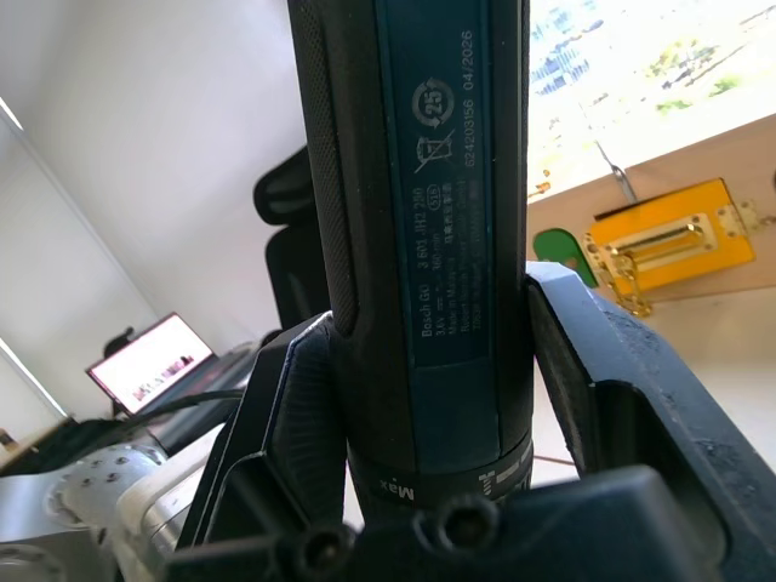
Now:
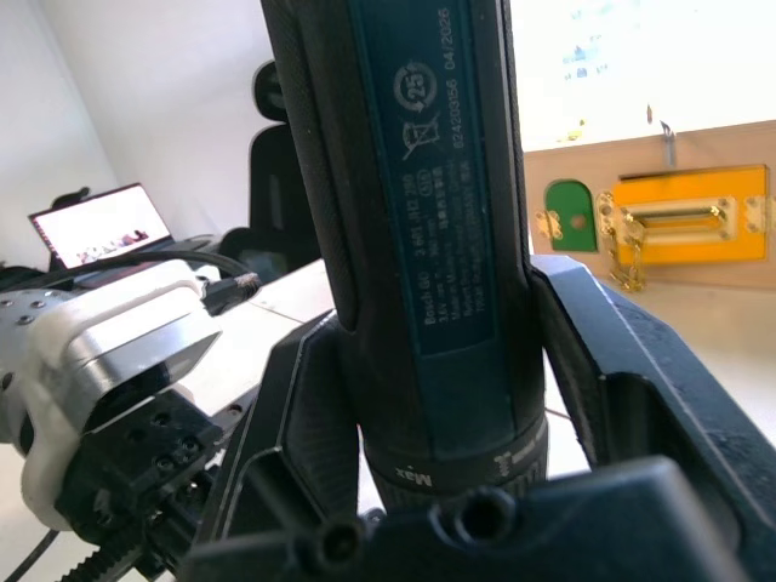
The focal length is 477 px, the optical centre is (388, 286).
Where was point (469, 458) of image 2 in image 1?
on the gripper
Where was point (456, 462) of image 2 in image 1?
on the gripper
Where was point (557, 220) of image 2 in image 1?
hidden
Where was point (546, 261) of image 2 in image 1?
on the gripper
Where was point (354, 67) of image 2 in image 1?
on the gripper
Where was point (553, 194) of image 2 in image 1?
[540, 244]
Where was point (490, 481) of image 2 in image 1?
on the gripper
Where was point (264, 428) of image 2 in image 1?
on the gripper
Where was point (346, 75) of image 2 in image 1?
on the gripper
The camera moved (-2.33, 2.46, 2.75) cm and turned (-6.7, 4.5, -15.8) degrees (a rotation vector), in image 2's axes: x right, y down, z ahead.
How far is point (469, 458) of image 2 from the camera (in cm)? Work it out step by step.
Same point in image 1: it moves with the camera, so can't triangulate
Estimated depth: about 8.0 cm
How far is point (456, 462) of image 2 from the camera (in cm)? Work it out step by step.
Same point in image 1: it moves with the camera, so can't triangulate
Estimated depth: about 8.0 cm
